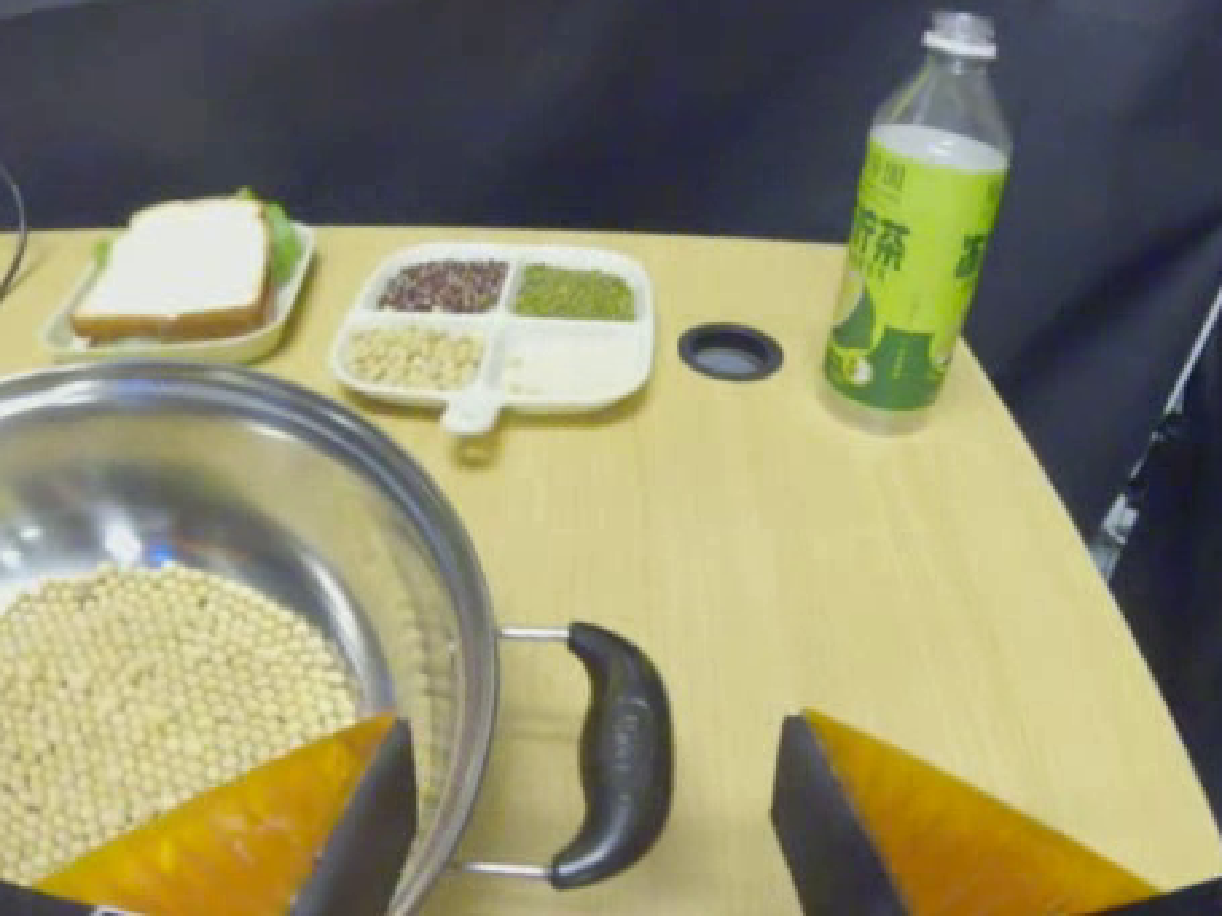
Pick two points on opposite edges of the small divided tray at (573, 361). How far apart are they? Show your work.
Actual span ≈ 16.6 cm
Opposite edges: (347, 317), (655, 337)
Span in pixels = √((655 − 347)² + (337 − 317)²) = 309 px
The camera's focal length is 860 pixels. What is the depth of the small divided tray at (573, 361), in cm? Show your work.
Distance = focal length × actual span / span in pixels = 860 × 16.6 / 309 = 46.2 cm
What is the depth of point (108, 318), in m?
0.412
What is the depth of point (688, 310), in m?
0.492
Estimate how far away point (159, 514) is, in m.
0.298
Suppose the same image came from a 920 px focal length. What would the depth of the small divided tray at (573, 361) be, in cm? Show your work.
Distance = focal length × actual span / span in pixels = 920 × 16.6 / 309 = 49.4 cm
